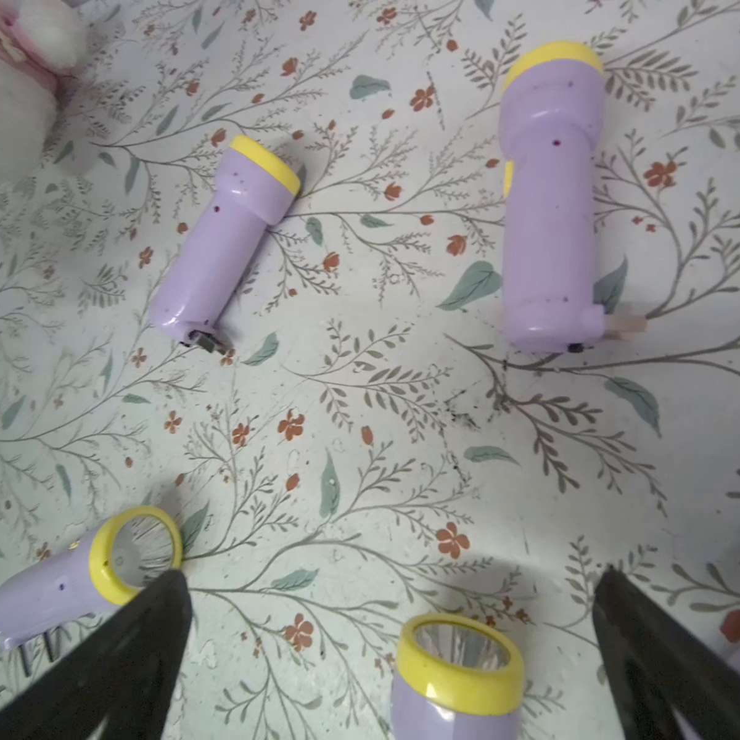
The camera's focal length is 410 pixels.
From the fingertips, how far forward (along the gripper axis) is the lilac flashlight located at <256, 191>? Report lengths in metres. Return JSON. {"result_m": 0.198}
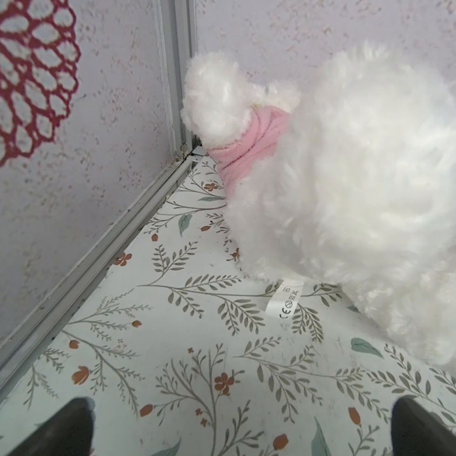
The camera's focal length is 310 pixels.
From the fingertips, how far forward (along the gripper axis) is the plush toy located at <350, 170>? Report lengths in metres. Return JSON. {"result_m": 0.033}
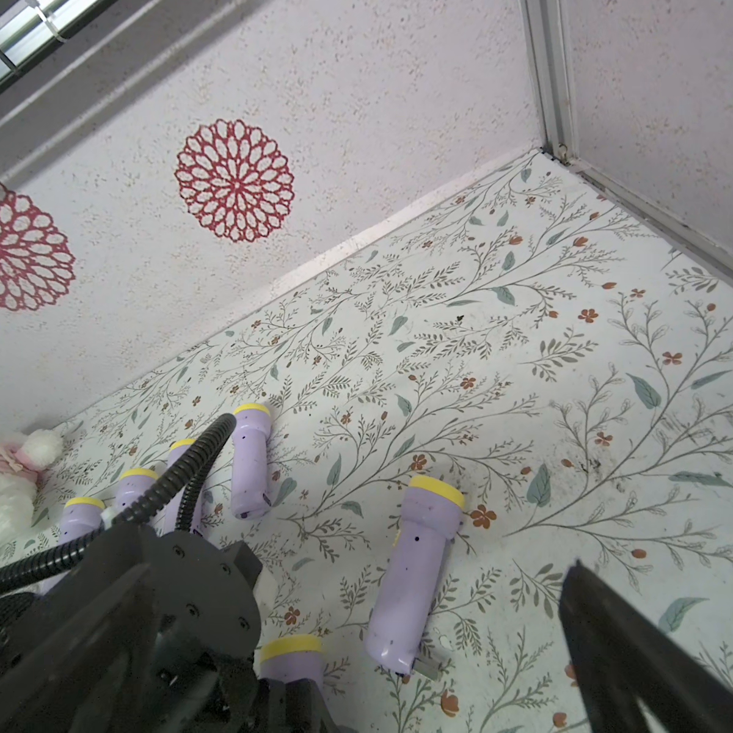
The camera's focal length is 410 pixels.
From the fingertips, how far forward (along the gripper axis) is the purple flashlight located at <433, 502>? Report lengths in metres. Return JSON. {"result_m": 0.167}
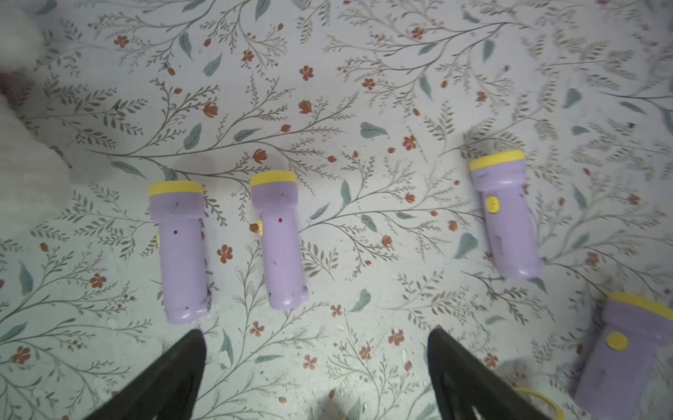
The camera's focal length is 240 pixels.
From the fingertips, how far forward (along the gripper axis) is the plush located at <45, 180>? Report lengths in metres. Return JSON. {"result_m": 0.119}
